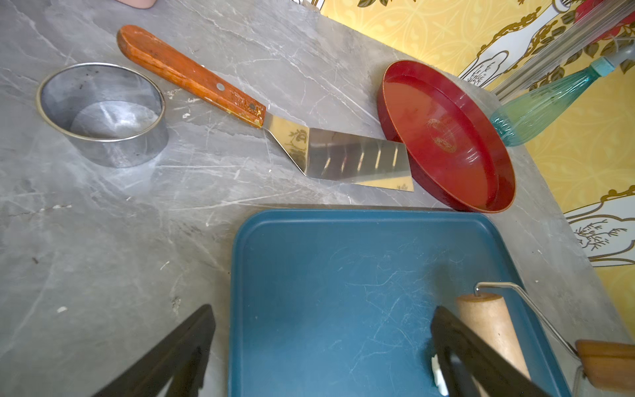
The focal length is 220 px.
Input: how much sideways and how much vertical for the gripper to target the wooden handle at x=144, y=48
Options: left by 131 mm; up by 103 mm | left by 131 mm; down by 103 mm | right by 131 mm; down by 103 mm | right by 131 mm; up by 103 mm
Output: left by 131 mm; up by 103 mm
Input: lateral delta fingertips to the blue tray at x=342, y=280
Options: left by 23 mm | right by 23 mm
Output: right by 23 mm
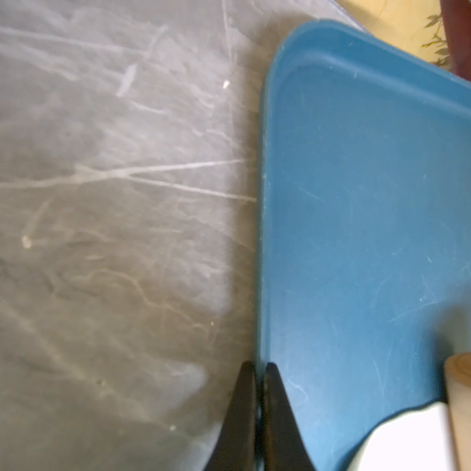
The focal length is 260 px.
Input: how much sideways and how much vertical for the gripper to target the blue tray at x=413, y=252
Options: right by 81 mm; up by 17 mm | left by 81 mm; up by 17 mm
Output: right by 81 mm; up by 17 mm
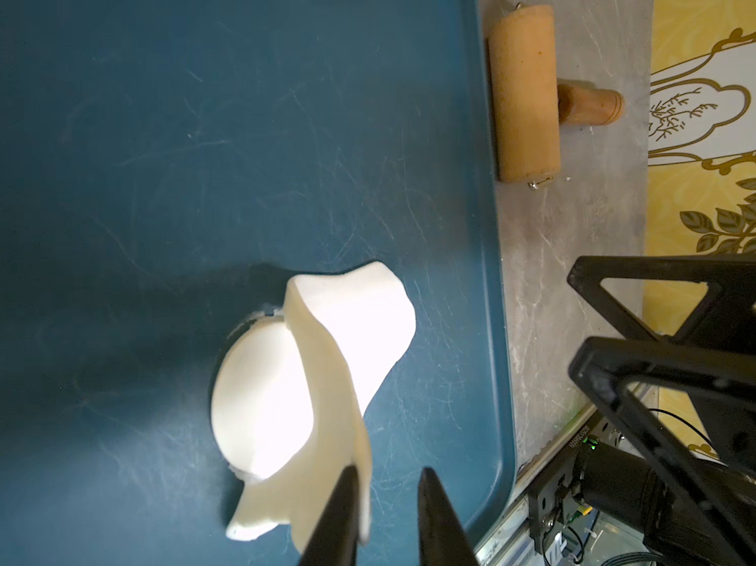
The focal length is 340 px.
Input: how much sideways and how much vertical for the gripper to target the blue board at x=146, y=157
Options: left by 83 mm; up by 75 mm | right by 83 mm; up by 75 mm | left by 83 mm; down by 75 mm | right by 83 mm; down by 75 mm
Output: left by 83 mm; up by 75 mm
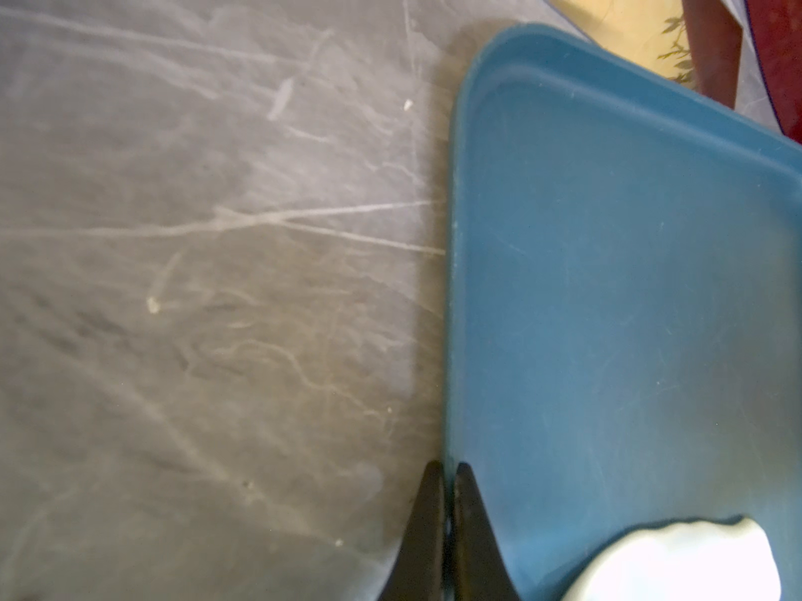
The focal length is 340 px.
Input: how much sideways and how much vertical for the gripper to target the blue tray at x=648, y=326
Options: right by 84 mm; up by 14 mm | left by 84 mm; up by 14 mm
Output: right by 84 mm; up by 14 mm
